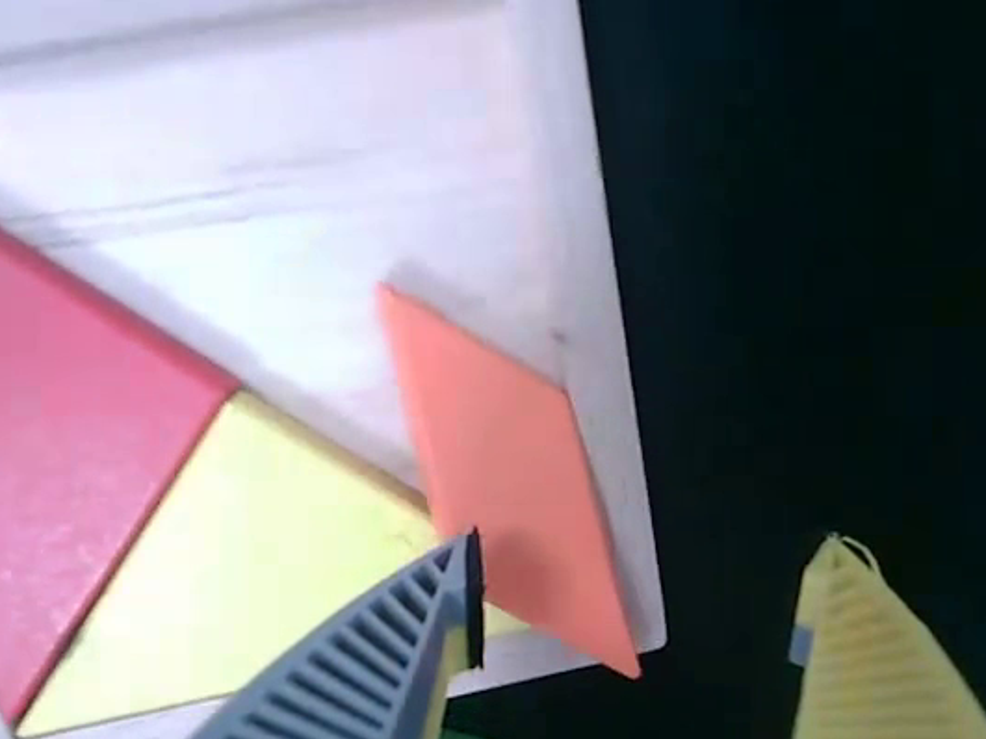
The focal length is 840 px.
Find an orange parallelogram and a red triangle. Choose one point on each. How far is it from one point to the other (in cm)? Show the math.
Orange parallelogram: pixel (511, 481), depth: about 14.3 cm
Red triangle: pixel (65, 427), depth: about 12.8 cm
Difference in the image plane: about 6.8 cm
Depth difference = 14.3 - 12.8 = 1.5 cm
Total distance = sqrt(difference in the image plane^2 + depth difference^2) = sqrt(6.8^2 + 1.5^2) = 7.0 cm
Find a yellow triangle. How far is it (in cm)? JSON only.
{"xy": [233, 574], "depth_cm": 14.0}
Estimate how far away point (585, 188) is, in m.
0.133
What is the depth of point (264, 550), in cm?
14.0
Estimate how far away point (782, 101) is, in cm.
13.7
